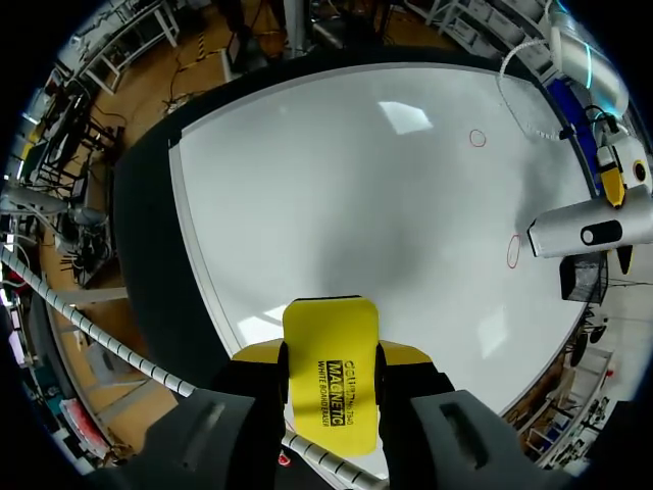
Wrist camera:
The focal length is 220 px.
is the eraser at pixel [330, 373] more distant from the lens than point [451, 352]
Yes or no? Answer: no
i need the depth for point [481, 347]
Give it in millimeters. Answer: 196 millimeters
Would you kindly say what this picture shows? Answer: A gripper holds a yellow whiteboard eraser over a large white board with a few red marks, in a cluttered workspace.
How far does point [451, 152] lie from the point of view of this shot (millimeters)? Answer: 211 millimeters
For this image, determine the depth of point [415, 85]. Give it in millimeters. Answer: 217 millimeters
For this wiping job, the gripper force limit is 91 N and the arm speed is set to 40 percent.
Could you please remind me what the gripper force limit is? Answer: 91 N
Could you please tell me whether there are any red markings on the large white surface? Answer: Yes, there are red loops drawn on it.
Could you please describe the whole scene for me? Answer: A wide, rounded camera view looks onto a large, shiny white board, with a dark gripper holding a yellow eraser in the foreground. Part of a white and silver robot arm is visible on the right. Around the board is a busy room with a brown floor, metal frames, shelves and assorted equipment.
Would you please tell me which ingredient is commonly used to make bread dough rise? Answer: Yeast
